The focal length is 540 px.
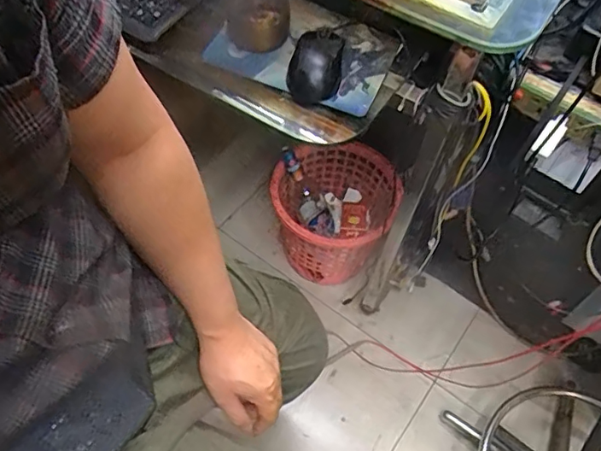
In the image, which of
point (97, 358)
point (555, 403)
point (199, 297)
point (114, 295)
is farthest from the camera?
point (555, 403)

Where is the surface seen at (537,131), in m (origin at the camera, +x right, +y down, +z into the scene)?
(0.327, -0.129, 0.746)

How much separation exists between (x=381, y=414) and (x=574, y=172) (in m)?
0.612

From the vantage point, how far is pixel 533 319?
1118 mm

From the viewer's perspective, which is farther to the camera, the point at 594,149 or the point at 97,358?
the point at 594,149

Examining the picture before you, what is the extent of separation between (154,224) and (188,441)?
226 millimetres

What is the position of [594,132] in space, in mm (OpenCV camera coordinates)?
(383, -121, 703)

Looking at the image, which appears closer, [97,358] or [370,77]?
[97,358]

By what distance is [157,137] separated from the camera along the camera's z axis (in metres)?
0.458

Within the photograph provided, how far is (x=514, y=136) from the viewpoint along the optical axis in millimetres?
810

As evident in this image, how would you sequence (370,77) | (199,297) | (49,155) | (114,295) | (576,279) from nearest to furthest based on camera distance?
(49,155) → (114,295) → (199,297) → (370,77) → (576,279)

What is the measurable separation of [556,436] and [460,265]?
1.319ft

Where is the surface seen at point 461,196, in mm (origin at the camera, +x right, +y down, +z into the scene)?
(279, -51, 935)

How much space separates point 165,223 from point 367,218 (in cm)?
79.3

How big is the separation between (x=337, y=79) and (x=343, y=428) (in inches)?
29.26

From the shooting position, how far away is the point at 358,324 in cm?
121.6

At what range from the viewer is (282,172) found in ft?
3.746

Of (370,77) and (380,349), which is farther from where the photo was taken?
(380,349)

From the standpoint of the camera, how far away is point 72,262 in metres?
0.409

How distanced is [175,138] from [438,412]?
882 millimetres

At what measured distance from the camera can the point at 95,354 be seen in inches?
15.69

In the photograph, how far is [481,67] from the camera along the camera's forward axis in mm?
735

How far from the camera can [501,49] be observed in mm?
528
